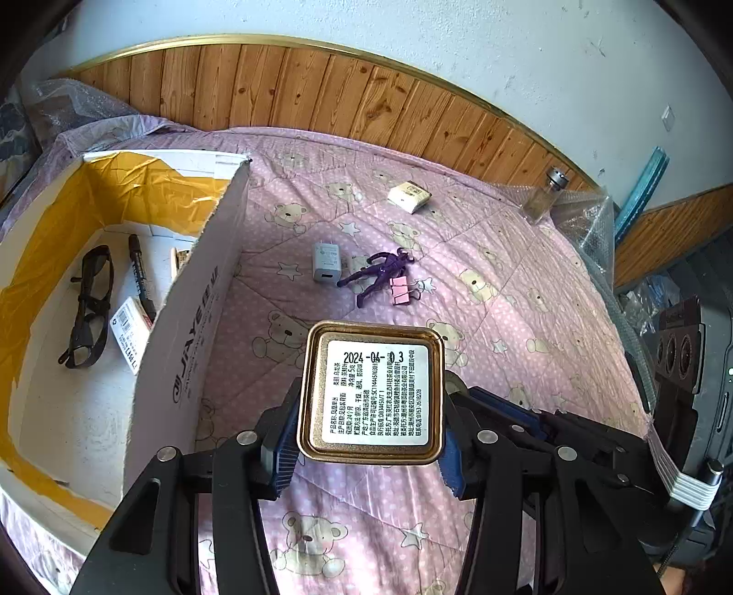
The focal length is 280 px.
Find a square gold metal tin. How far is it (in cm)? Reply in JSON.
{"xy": [374, 393], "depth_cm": 8.6}
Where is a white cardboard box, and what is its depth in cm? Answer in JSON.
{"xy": [193, 329], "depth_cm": 15.8}
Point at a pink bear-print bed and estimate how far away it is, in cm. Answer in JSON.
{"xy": [503, 321], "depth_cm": 37.5}
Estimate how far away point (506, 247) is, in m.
0.52
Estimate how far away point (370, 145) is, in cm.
56.5
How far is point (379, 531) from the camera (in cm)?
18.0
